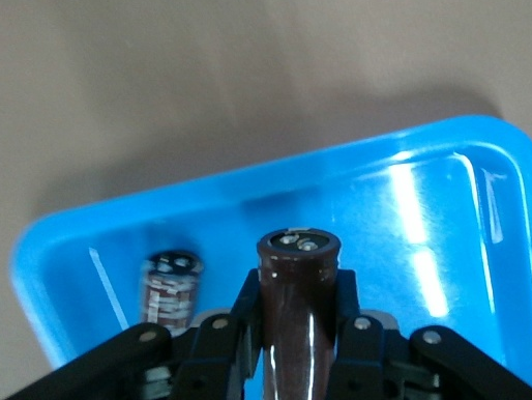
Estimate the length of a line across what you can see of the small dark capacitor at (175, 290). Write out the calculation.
Actual size ≈ 2.7 cm
Opposite edges: (144, 285), (197, 295)
Size in pixels = sqrt((197 - 144)^2 + (295 - 285)^2) = 54 px
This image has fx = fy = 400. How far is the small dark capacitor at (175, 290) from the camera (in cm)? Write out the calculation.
Depth = focal length * actual size / size in pixels = 400 * 2.7 / 54 = 20.0 cm
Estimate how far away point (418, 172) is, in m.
0.210
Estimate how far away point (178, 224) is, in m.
0.217
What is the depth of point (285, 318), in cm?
13.7
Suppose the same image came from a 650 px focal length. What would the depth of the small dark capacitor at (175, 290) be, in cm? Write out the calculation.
Depth = focal length * actual size / size in pixels = 650 * 2.7 / 54 = 32.5 cm
